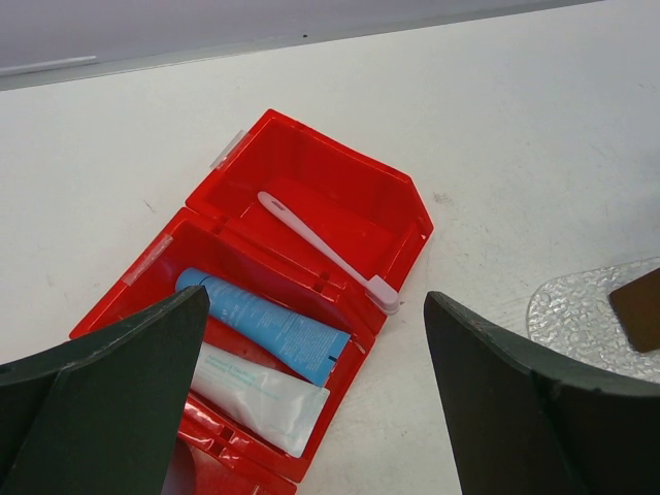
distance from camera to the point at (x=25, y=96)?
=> about 44.2 cm
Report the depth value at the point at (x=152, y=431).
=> about 10.6 cm
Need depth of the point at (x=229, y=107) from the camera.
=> about 45.6 cm
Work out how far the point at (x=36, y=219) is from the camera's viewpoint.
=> about 37.9 cm
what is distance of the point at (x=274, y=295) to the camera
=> about 32.8 cm
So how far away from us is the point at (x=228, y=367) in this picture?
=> about 29.2 cm
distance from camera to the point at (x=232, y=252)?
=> about 30.4 cm
